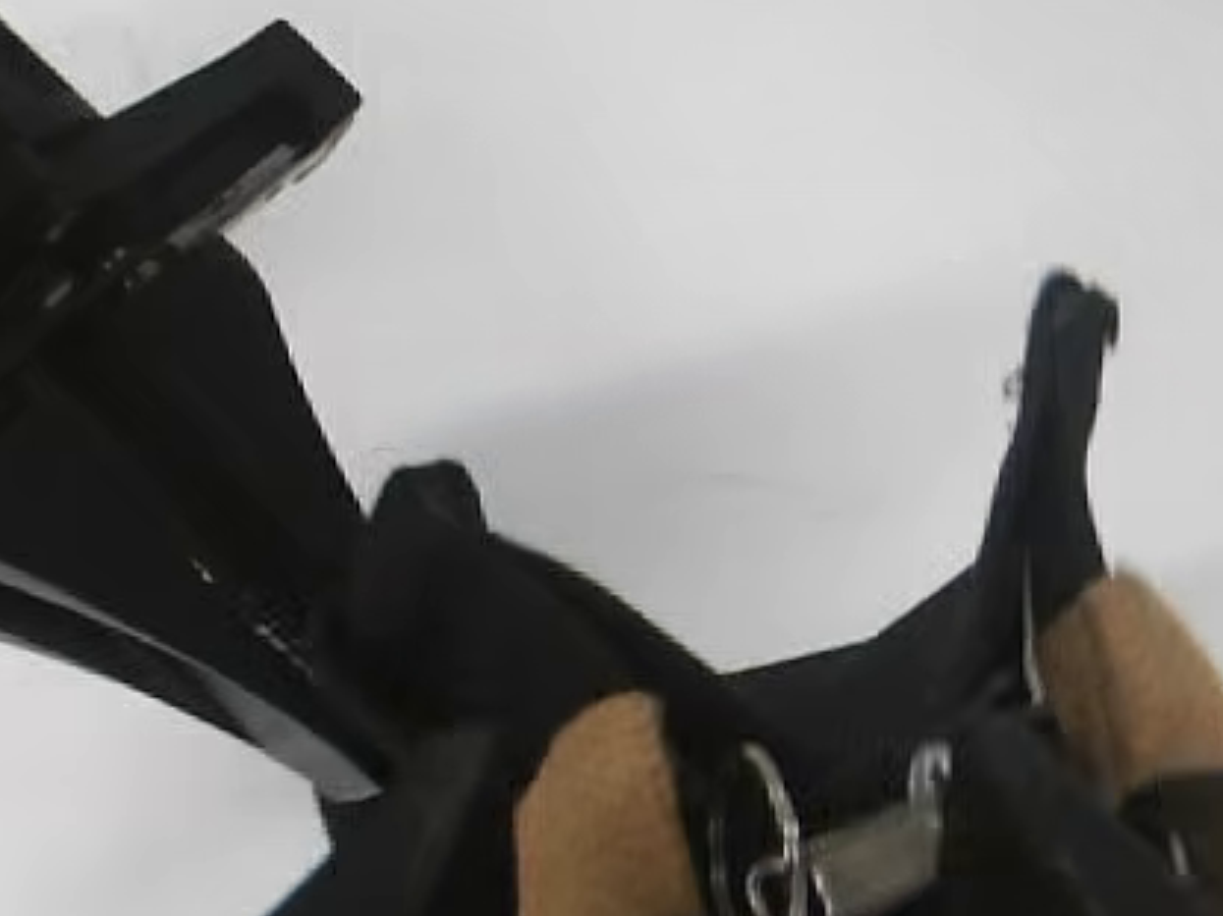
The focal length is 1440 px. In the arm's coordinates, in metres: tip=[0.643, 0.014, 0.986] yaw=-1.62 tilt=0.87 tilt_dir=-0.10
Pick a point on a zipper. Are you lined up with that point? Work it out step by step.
Zipper: pixel (826, 861)
Going straight down, the gripper lands at: (709, 909)
Gap right in the picture ≈ 0.012 m
Gap up in the picture ≈ 0.005 m
Picture right, in the arm's axes = (cos(yaw), sin(yaw)) = (cos(-1.62), sin(-1.62)) = (-0.049, -0.999)
Picture up, in the arm's axes = (-sin(yaw), cos(yaw)) = (0.999, -0.049)
Move = gap right × picture right + gap up × picture up = 0.012 × (-0.049, -0.999) + 0.005 × (0.999, -0.049) = (0.004, -0.012) m
New position = tip + move = (0.643, 0.014) + (0.004, -0.012) = (0.647, 0.002) m
Length of the move = √(0.004² + (-0.012)²) = 0.013 m
Lined up (within 0.02 m)? 0.013 < 0.02, so yes
